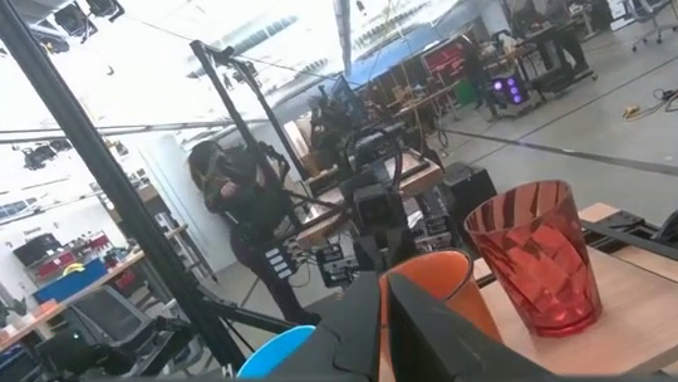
If I poke the dark red tumbler on its left side, will it slide toward the centre of the photo?
No
If an object sitting exactly at the photo's centre swapped places with the dark red tumbler, which way would that object move, left or right?
Right
